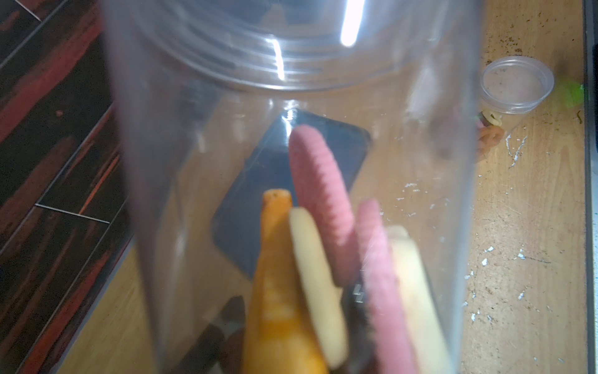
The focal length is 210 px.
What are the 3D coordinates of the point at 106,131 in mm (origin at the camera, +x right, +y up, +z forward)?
(-373, 100, 388)

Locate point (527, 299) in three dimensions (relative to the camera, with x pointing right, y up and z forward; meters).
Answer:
(0.265, -0.124, 0.250)

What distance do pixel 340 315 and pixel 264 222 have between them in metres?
0.04

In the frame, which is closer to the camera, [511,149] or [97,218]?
[511,149]

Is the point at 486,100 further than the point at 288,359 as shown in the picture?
Yes

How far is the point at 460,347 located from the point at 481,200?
18.5 cm

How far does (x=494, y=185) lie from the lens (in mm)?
305

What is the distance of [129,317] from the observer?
1.245 ft

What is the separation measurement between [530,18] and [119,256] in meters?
0.93

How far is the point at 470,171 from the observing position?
1.063ft

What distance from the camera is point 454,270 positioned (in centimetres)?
28.3

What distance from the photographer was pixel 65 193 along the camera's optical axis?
0.36 meters

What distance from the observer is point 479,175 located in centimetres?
31.6

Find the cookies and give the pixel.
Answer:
[323,226]

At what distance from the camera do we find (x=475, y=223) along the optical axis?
29.5 cm

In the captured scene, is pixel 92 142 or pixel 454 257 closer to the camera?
pixel 454 257

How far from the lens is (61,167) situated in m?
0.35
